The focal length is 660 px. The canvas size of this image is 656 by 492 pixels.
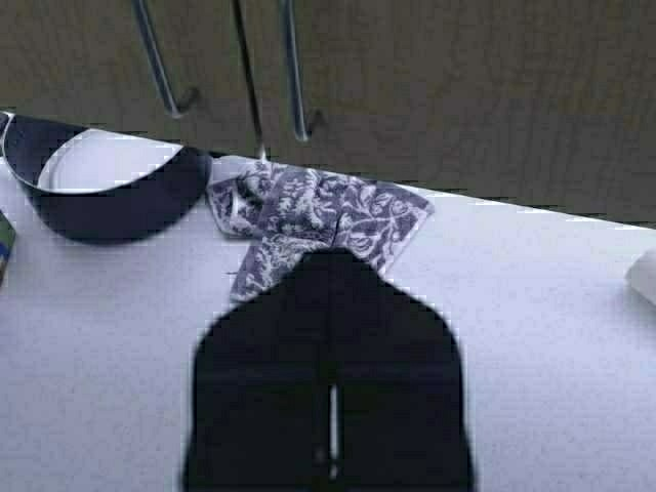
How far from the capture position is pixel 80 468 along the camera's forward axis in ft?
1.976

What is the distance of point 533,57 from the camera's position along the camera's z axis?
0.314 meters

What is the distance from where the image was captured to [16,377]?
66.1 centimetres

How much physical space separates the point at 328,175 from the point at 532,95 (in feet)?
1.529

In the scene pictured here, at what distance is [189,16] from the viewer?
1.091 ft

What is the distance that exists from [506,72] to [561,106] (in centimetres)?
3.3

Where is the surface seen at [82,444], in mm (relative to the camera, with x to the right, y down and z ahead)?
(-266, 203, 616)

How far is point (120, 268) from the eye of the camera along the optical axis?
2.445ft

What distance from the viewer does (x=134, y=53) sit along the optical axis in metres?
0.366

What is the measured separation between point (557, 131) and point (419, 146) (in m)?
0.076

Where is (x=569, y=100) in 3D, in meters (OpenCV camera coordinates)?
(0.102, -0.064, 0.327)

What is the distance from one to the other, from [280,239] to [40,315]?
27.2cm

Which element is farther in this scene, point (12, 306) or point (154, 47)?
point (12, 306)

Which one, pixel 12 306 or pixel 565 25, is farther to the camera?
pixel 12 306

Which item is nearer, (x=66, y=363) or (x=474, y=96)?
(x=474, y=96)

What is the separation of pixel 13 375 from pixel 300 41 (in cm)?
52.5

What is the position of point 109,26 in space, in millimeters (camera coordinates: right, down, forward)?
(-138, -111, 355)

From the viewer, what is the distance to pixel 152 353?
67.6 centimetres

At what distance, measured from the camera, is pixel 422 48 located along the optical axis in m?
0.324

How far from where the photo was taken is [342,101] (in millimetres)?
359

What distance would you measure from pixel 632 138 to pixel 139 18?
252mm
